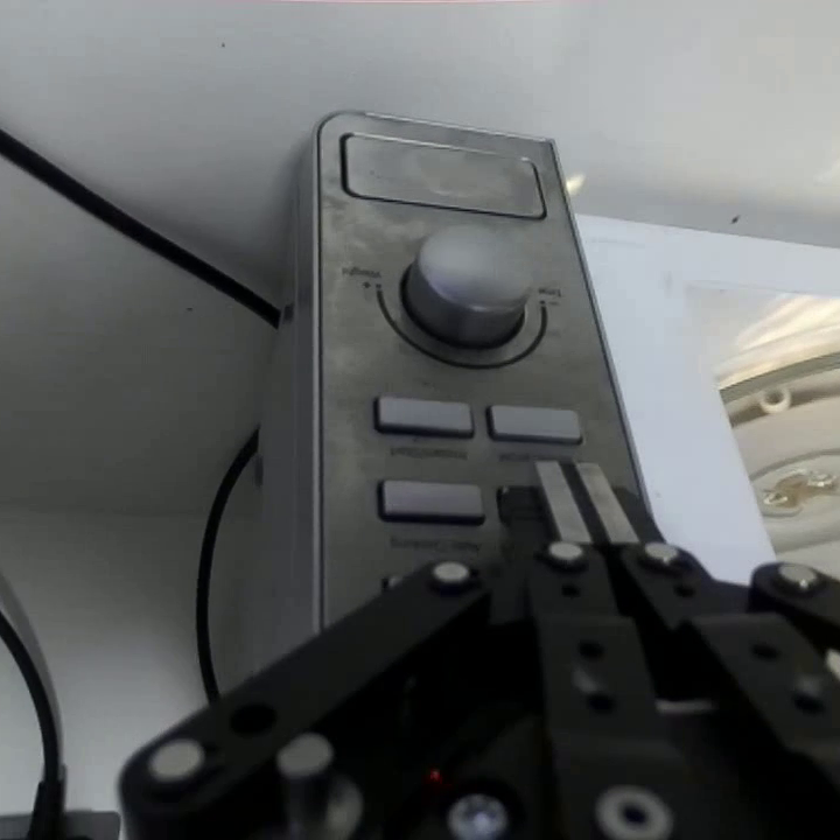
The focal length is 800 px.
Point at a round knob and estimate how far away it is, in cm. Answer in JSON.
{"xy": [467, 287], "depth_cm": 19.6}
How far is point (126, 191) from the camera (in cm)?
27.8
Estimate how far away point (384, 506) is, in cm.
16.8
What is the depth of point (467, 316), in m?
0.194
